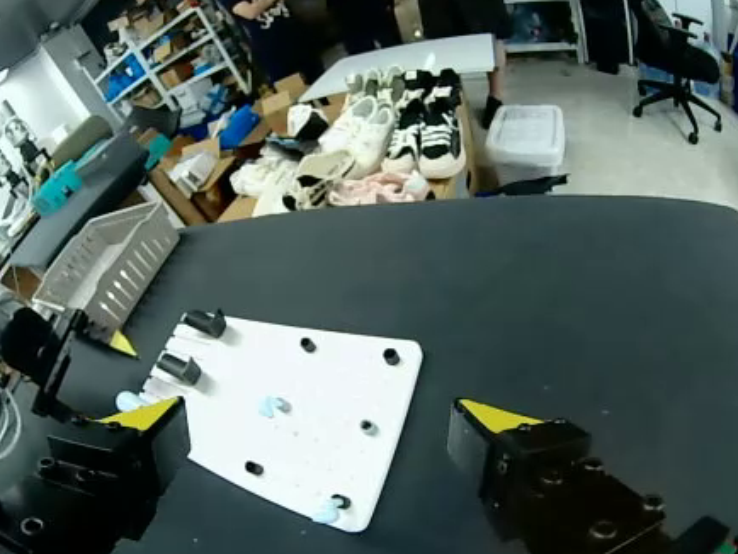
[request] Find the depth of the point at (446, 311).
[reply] 31.2 cm.
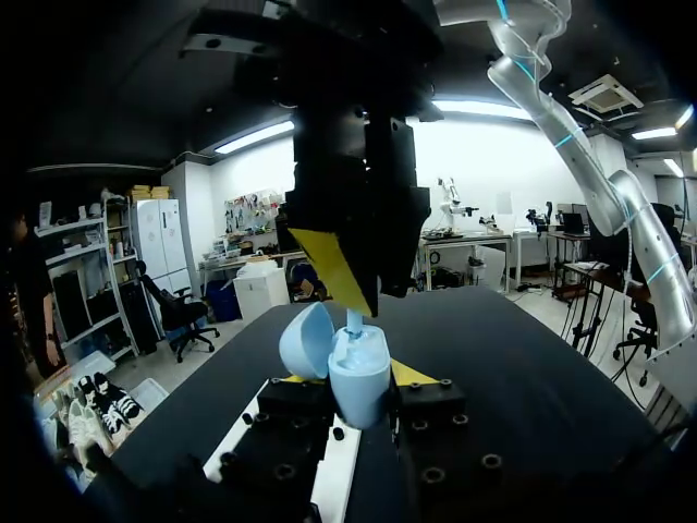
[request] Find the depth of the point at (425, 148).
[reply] 270.2 cm.
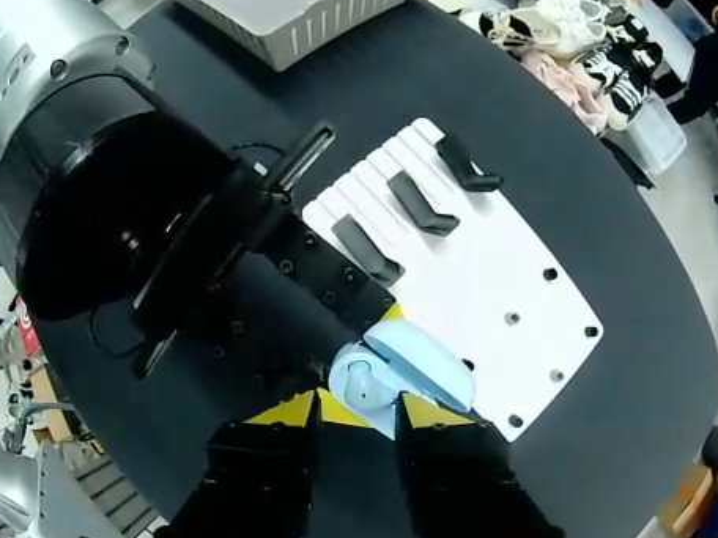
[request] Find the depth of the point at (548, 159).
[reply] 31.4 cm.
